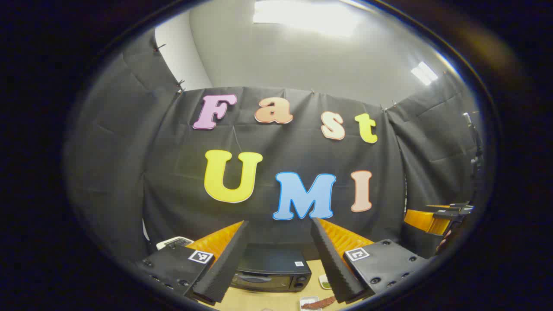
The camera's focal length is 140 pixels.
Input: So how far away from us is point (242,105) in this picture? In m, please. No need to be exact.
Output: Looking through the camera, point (242,105) is about 0.89 m away.
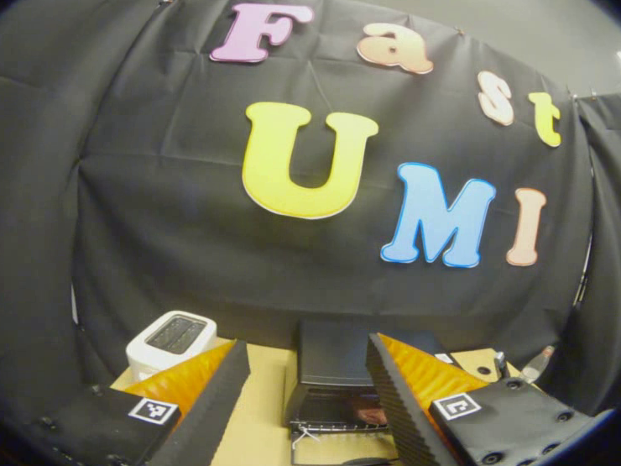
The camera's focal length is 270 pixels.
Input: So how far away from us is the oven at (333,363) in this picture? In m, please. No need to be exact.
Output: Looking through the camera, the oven at (333,363) is about 0.43 m away.
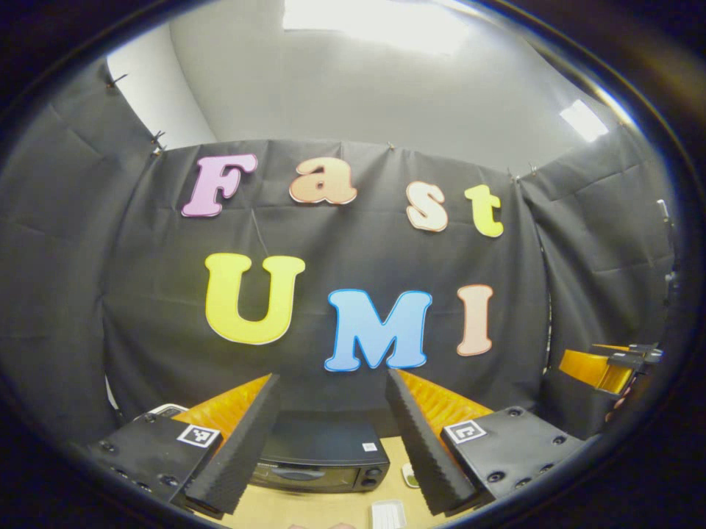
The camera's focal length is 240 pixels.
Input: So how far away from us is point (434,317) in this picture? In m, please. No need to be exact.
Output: Looking through the camera, point (434,317) is about 0.79 m away.
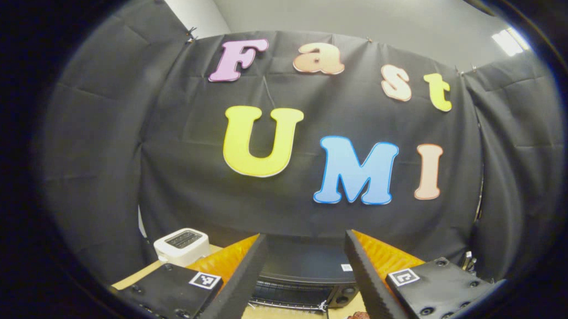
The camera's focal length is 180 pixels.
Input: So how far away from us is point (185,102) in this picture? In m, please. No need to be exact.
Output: Looking through the camera, point (185,102) is about 0.78 m away.
